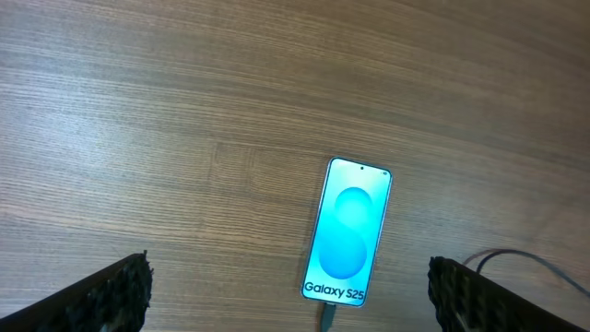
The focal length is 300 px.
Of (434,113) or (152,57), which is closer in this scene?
(152,57)

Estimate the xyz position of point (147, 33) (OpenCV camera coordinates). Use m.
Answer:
(-0.143, -0.128, 0.285)

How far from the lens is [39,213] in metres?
0.264

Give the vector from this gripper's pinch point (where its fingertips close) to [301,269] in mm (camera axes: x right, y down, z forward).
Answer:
(7, 72, 212)

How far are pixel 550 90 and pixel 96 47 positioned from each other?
0.516 metres

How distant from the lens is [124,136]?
0.915 feet

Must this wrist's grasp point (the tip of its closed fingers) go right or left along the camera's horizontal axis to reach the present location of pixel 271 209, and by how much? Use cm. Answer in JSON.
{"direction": "left", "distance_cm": 2.4}

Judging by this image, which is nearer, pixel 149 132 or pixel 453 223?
pixel 149 132

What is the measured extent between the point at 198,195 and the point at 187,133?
6.2 cm

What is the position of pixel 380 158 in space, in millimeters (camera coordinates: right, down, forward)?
(92, -10, 326)

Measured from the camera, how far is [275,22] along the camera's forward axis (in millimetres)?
308

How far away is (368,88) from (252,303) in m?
0.255

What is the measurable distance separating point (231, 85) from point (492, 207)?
0.329 meters

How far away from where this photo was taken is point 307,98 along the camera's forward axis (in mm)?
312

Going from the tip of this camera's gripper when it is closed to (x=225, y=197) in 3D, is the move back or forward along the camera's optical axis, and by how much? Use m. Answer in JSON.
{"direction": "forward", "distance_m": 0.200}

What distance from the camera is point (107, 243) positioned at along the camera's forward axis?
0.899ft

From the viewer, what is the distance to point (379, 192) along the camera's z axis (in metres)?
0.315

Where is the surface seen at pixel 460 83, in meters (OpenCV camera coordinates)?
(0.193, -0.098, 0.347)

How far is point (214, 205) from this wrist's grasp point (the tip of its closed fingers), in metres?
0.213

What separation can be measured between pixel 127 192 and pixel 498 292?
29.3cm

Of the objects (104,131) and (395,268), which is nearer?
(104,131)

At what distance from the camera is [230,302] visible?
0.294 meters

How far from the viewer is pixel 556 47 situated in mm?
374

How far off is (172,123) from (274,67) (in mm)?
115

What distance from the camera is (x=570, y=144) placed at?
1.232ft
